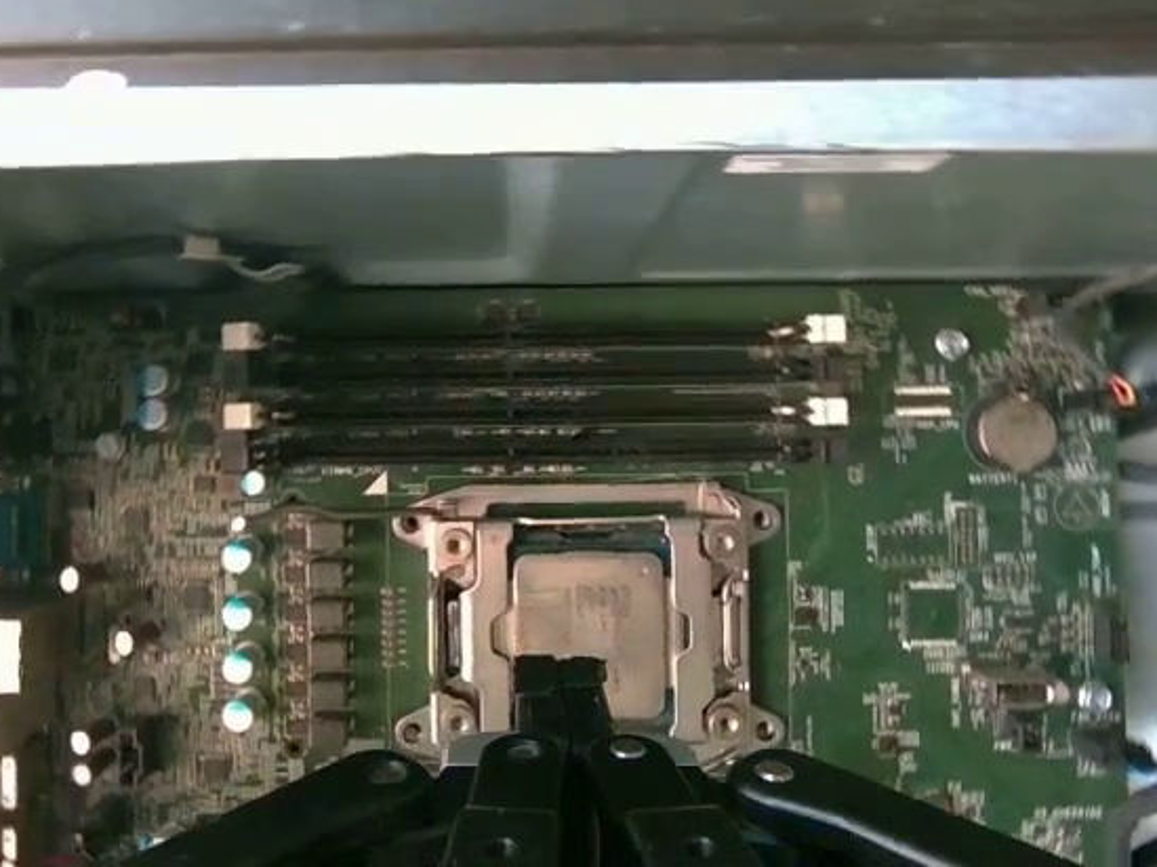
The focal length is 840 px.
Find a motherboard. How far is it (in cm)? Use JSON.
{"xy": [817, 510], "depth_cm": 22.3}
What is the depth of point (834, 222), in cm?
15.7
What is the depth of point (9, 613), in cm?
20.1
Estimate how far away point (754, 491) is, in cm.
22.3
